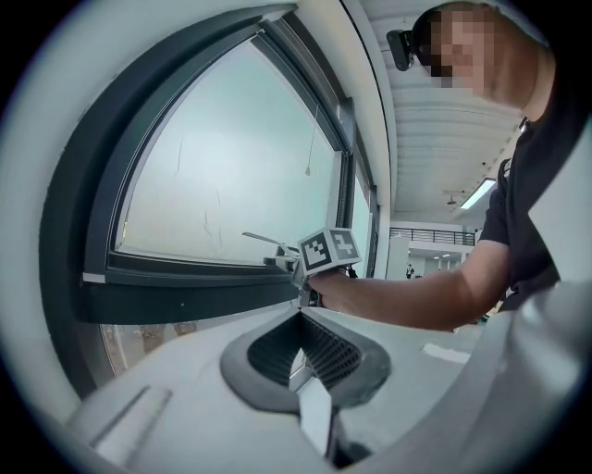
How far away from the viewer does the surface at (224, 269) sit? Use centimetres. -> Its depth is about 25.7 centimetres.
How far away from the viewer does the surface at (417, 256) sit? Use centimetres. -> Its depth is about 361.4 centimetres.
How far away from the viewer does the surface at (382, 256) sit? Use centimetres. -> Its depth is about 286.3 centimetres.
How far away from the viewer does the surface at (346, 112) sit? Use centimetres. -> Its depth is about 91.2 centimetres.
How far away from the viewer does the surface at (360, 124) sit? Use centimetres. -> Its depth is about 121.2 centimetres.
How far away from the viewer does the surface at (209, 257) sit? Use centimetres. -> Its depth is about 27.8 centimetres.
